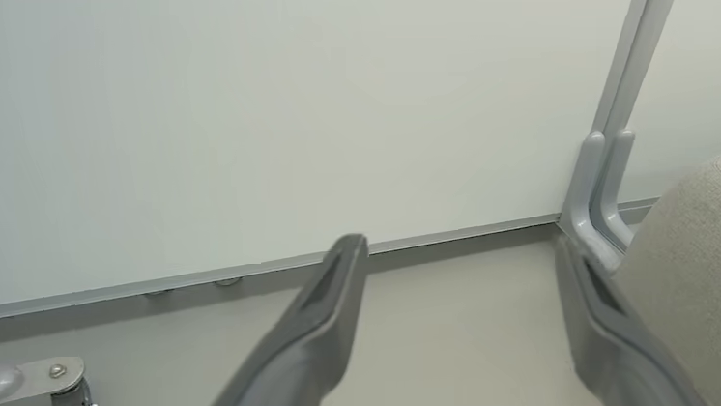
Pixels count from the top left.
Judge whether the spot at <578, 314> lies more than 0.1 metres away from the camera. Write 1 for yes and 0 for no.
0
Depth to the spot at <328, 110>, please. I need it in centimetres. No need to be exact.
59 centimetres, roughly.
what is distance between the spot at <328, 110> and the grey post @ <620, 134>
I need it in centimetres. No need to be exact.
Close to 49 centimetres.
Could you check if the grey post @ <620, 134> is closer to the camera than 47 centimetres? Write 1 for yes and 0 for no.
0
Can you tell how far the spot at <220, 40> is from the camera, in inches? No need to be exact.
Close to 20 inches.
